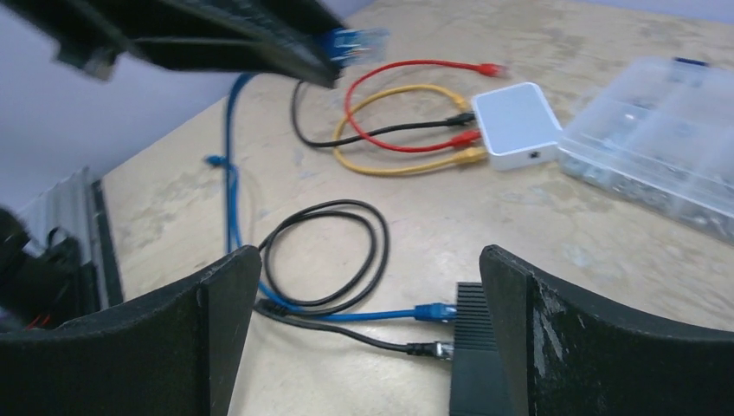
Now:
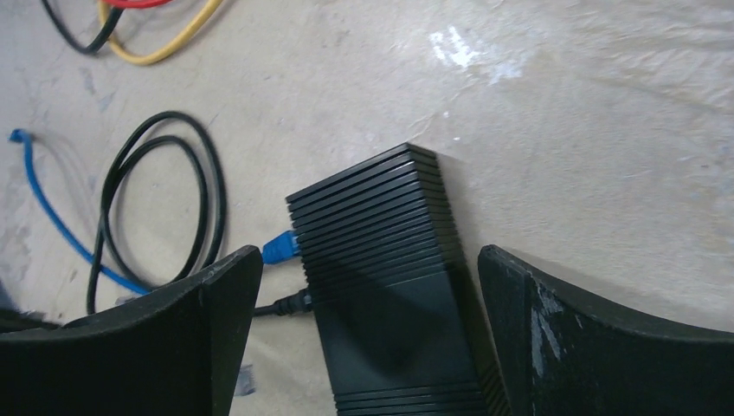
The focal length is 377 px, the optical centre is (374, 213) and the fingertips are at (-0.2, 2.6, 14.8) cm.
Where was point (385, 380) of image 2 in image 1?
[498, 409]
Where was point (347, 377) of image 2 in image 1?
[465, 398]
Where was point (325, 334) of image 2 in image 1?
[458, 373]
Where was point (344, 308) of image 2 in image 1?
[480, 361]
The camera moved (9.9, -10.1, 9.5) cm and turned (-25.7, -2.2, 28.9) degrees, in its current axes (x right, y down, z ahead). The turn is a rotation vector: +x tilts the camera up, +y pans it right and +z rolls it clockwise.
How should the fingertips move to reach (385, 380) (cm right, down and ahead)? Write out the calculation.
Match in image 1: (498, 409)
Lens distortion: small
Corrected for the turn = (498, 409) rotated by (25.7, 2.2, -28.9) degrees = (537, 153)
Parallax in y = 153 - 380 = -227 px
Pixels from centre = 153 - 213 = -60 px
Depth = (focal length * move down - pixels from centre * move ahead) / parallax = (377 * (-10.1) - (-60) * 9.5) / (-227) = (-3807.7 - (-570)) / (-227) = -3237.7 / (-227) = 14.3 cm
Right of the camera = (x - centre x) * depth / focal length = (385 - 374) * 14.3 / 377 = 0.4 cm
Down from the camera = (y - centre y) * depth / focal length = (380 - 213) * 14.3 / 377 = 6.3 cm
Offset = (right, down, depth) - fingertips = (0.4, 6.3, 14.3) - (-0.2, 2.6, 14.8) = (0.6, 3.7, -0.5) cm
Between the fingers? no
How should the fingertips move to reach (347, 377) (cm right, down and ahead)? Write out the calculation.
Match in image 1: (465, 398)
Lens distortion: small
Corrected for the turn = (465, 398) rotated by (25.7, 2.2, -28.9) degrees = (505, 159)
Parallax in y = 159 - 377 = -218 px
Pixels from centre = 159 - 213 = -54 px
Depth = (focal length * move down - pixels from centre * move ahead) / parallax = (377 * (-10.1) - (-54) * 9.5) / (-218) = (-3807.7 - (-513)) / (-218) = -3294.7 / (-218) = 15.1 cm
Right of the camera = (x - centre x) * depth / focal length = (347 - 374) * 15.1 / 377 = -1.1 cm
Down from the camera = (y - centre y) * depth / focal length = (377 - 213) * 15.1 / 377 = 6.6 cm
Offset = (right, down, depth) - fingertips = (-1.1, 6.6, 15.1) - (-0.2, 2.6, 14.8) = (-0.9, 4.0, 0.3) cm
Between the fingers? no
